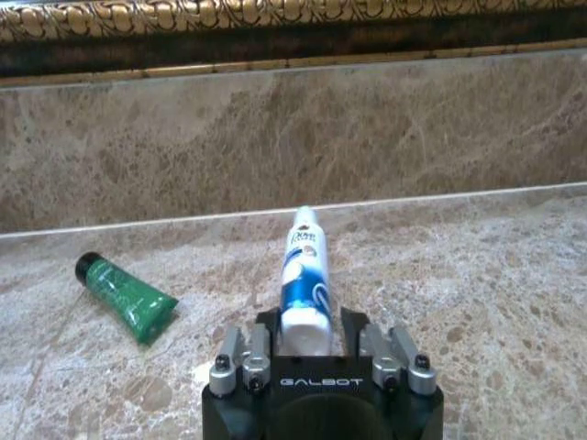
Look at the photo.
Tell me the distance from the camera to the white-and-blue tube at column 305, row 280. Approximately 21.7 cm
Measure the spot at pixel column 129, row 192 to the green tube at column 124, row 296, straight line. Approximately 13.5 cm
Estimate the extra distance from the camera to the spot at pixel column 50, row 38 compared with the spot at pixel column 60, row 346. Approximately 4.7 cm
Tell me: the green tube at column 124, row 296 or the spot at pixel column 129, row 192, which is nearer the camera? The green tube at column 124, row 296
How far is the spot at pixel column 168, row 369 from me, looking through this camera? Approximately 21.8 cm
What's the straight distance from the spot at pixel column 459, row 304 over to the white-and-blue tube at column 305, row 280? Approximately 13.7 cm
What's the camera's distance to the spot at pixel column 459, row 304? Approximately 25.1 cm
